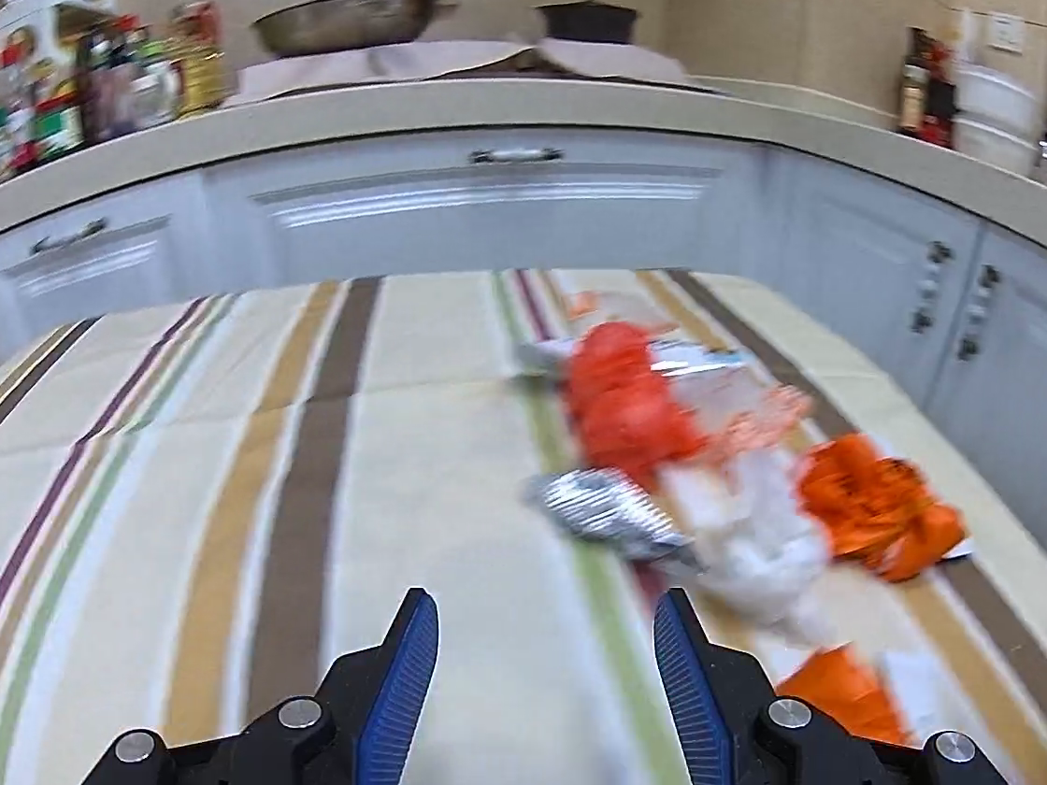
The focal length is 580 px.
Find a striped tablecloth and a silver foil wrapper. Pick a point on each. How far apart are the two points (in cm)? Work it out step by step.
Striped tablecloth: pixel (192, 513), depth ≈ 23.3 cm
Silver foil wrapper: pixel (608, 513), depth ≈ 22.7 cm
Offset across the image ≈ 19.1 cm
Depth offset = 23.3 − 22.7 = 0.6 cm
Distance = √(offset across the image² + depth offset²) = √(19.1² + 0.6²) = 19.1 cm
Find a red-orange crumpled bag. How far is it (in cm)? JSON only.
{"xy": [626, 406], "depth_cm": 23.8}
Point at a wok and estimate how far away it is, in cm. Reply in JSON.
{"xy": [351, 22], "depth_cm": 62.0}
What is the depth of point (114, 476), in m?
0.251
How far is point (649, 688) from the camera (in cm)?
17.7
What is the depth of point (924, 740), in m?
0.147
